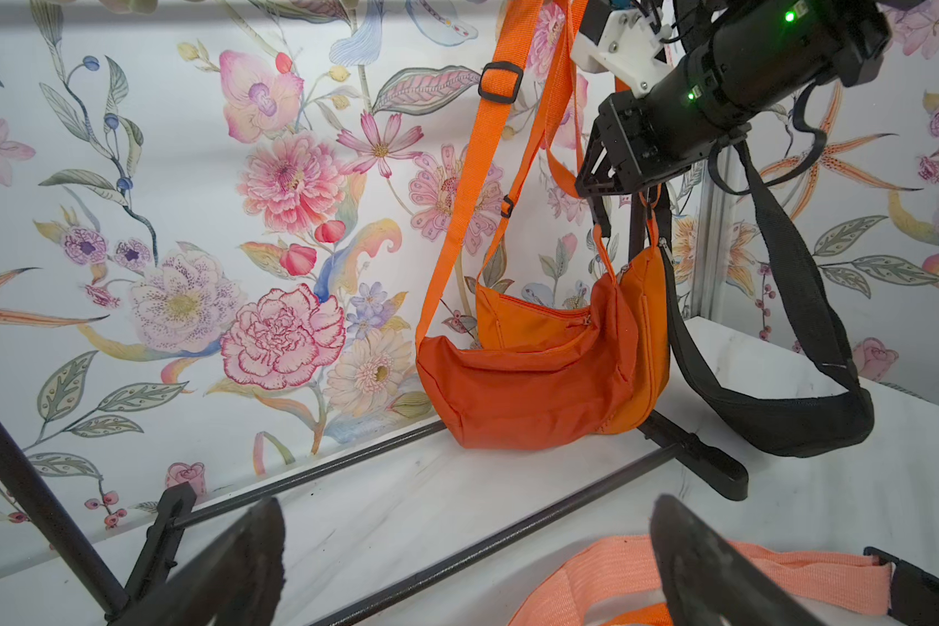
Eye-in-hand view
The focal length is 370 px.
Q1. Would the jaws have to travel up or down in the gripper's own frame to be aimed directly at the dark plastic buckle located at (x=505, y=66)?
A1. up

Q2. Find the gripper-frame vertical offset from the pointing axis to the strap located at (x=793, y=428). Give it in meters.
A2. 0.147 metres down

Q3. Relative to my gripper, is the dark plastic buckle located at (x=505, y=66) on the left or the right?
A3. right

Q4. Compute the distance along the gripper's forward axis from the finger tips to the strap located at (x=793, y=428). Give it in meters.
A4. about 0.183 metres

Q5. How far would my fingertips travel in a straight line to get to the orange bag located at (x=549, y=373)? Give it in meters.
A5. about 0.370 metres

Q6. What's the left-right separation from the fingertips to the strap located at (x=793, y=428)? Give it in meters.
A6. 0.284 metres right

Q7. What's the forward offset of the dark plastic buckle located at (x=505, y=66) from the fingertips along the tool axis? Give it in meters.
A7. about 0.337 metres

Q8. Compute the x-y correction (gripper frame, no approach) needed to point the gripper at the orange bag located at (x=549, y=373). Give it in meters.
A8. 0.098 metres right and 0.182 metres down

